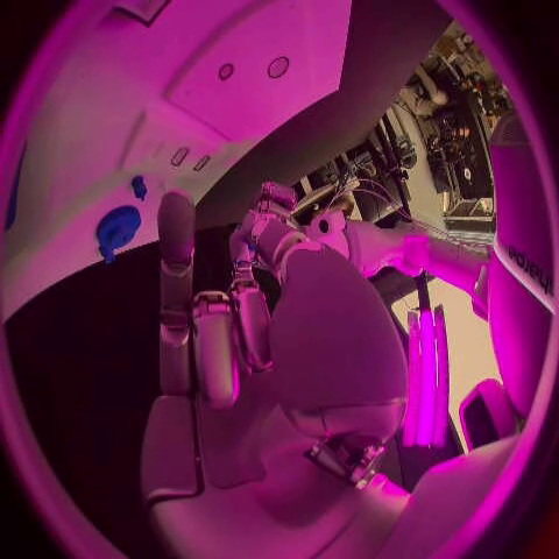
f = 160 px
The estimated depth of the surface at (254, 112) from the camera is 0.14 metres.
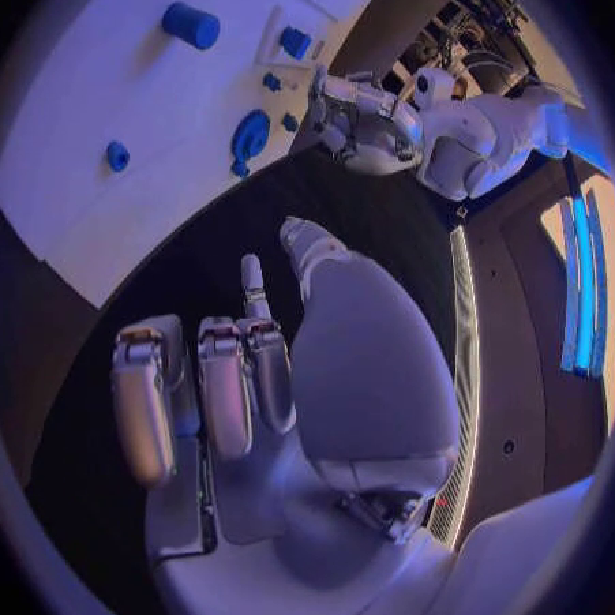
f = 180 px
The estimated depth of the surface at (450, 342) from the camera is 1.22 metres.
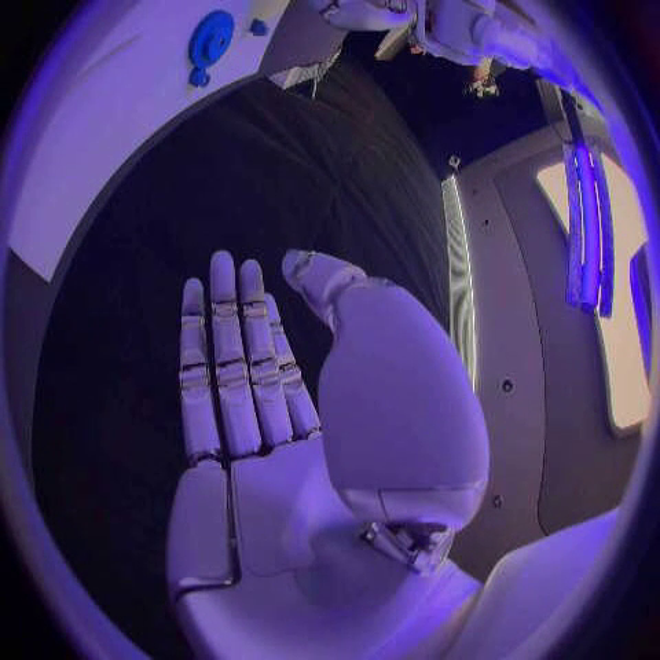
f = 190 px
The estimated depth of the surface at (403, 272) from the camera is 0.95 metres.
